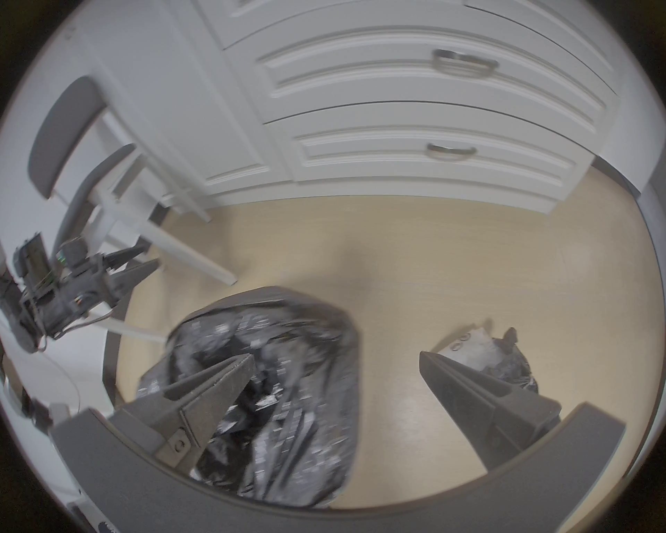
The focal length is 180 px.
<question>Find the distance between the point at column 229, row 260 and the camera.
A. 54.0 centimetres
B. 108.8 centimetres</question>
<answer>A</answer>
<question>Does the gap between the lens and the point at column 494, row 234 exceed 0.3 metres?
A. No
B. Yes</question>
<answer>B</answer>
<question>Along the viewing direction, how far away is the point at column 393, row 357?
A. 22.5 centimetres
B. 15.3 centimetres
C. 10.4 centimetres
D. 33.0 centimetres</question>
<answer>D</answer>
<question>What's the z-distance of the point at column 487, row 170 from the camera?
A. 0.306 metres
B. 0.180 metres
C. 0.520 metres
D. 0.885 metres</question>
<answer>A</answer>
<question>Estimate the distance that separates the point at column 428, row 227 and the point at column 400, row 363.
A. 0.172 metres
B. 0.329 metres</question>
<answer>B</answer>
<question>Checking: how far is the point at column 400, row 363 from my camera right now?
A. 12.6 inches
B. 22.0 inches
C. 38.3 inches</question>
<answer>A</answer>
